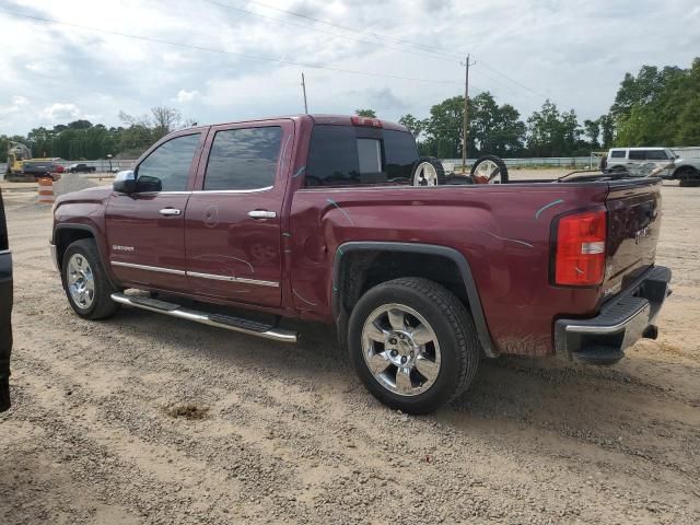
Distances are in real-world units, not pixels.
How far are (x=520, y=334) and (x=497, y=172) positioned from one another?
238cm

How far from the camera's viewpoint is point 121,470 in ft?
9.37

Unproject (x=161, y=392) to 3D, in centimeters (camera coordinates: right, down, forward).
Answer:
(-132, 91, 381)

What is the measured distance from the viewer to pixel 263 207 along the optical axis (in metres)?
3.91

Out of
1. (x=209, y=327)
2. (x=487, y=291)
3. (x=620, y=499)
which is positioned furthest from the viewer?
(x=209, y=327)

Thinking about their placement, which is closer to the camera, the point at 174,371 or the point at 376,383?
the point at 376,383

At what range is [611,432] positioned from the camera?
314cm

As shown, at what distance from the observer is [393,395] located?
3.39 m

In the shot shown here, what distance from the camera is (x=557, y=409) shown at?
345 centimetres

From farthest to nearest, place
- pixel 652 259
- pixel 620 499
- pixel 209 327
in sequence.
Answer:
pixel 209 327, pixel 652 259, pixel 620 499

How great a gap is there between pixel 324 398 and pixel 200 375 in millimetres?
1041

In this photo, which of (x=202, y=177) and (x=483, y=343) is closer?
(x=483, y=343)

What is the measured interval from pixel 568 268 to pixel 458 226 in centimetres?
61

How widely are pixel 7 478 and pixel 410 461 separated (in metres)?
2.09

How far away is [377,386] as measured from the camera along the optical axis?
345 cm

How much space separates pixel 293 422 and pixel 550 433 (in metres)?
1.52

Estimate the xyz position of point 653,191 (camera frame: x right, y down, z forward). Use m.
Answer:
(2.00, -0.46, 3.58)

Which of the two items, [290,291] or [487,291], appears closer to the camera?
[487,291]

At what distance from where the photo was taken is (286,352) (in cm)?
456

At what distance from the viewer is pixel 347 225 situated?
3.48m

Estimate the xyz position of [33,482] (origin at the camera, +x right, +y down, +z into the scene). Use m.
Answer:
(-1.61, 1.12, 2.76)

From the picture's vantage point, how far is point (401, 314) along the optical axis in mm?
3320

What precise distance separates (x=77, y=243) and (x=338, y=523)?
169 inches
